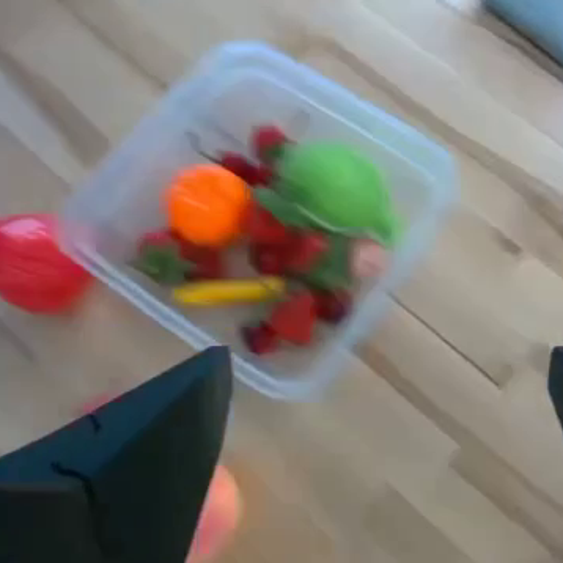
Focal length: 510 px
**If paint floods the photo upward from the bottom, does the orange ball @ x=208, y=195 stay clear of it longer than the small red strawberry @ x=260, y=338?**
yes

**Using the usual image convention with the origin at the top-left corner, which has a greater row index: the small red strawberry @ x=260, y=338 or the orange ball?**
the small red strawberry

